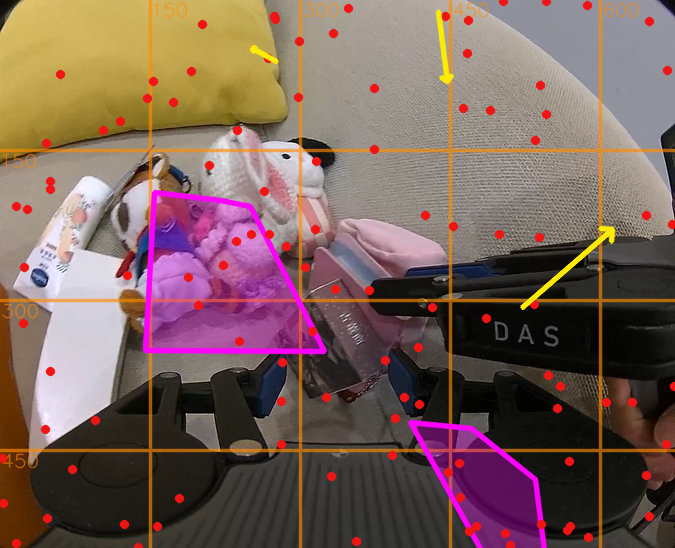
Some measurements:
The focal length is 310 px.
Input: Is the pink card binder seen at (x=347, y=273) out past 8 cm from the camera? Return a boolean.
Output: true
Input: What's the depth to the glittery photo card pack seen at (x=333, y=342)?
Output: 16.8 cm
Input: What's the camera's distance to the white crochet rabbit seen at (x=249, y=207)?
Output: 19.0 cm
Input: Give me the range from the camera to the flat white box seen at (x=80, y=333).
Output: 14.4 cm
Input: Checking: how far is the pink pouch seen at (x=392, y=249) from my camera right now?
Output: 19.0 cm
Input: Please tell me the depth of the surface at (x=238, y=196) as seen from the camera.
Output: 19.0 cm
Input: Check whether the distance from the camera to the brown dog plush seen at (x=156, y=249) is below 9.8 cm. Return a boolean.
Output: false
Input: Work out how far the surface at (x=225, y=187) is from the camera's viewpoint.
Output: 18.7 cm
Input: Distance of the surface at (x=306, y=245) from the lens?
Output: 26.1 cm
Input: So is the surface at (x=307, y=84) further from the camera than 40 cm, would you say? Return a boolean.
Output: false
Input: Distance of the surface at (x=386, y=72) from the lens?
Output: 24.7 cm
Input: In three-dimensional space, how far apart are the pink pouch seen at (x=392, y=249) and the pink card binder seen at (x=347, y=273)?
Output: 3.5 cm
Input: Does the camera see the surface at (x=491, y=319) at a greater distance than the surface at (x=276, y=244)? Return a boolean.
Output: false
